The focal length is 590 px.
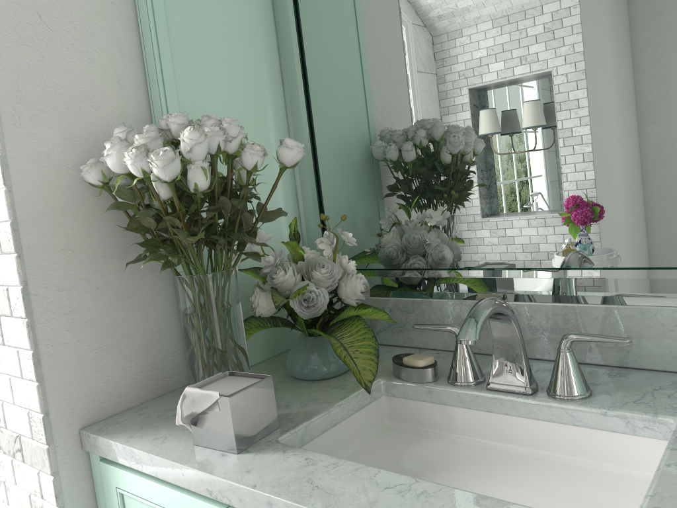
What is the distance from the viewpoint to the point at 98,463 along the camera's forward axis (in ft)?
4.09

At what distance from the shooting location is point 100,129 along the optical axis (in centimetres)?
133

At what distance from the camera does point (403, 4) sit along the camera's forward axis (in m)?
1.45

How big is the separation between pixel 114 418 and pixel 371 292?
71 centimetres

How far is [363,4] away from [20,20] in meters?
0.80

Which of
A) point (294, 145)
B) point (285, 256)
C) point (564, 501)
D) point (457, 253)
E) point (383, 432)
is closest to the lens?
point (564, 501)

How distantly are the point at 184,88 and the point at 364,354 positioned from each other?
776 millimetres

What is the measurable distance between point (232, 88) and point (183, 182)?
519 mm

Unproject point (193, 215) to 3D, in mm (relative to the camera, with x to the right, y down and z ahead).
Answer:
(-289, -28, 1165)

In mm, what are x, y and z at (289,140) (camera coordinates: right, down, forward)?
(-102, -185, 1224)

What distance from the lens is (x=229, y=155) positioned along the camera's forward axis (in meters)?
1.18

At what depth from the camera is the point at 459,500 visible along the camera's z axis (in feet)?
2.67

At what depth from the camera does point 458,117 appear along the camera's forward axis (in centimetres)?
140

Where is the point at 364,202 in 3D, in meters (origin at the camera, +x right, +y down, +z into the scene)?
(0.07, -0.07, 1.60)

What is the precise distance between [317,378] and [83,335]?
0.53 metres

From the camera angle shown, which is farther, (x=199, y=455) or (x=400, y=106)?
(x=400, y=106)

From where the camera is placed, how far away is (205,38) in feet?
4.93

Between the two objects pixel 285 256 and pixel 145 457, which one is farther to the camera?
pixel 285 256

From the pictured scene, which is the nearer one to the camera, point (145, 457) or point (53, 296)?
point (145, 457)

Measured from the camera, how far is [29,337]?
1.19 meters

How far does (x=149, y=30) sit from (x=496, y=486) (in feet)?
4.04

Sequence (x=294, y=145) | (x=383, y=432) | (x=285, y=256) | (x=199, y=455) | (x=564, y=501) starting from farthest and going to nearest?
(x=285, y=256) → (x=383, y=432) → (x=294, y=145) → (x=199, y=455) → (x=564, y=501)

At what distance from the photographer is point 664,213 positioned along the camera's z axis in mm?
1154
